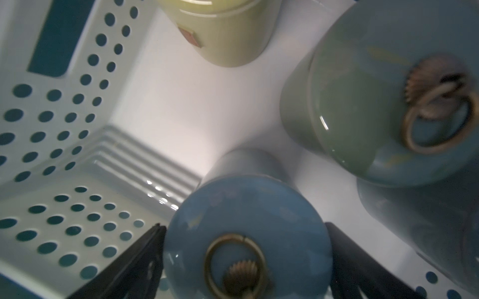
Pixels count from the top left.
If you convert top-origin pixel y to y-up coordinates using y' = height - y, which has the smaller y', the green canister @ (x=227, y=28) or the pale blue tea canister @ (x=248, y=243)?
The pale blue tea canister.
Suppose the image is rotated 180 degrees. Which of the pale blue tea canister @ (x=248, y=243) or the green canister @ (x=227, y=28) would end up nearer the bottom edge?
The green canister.
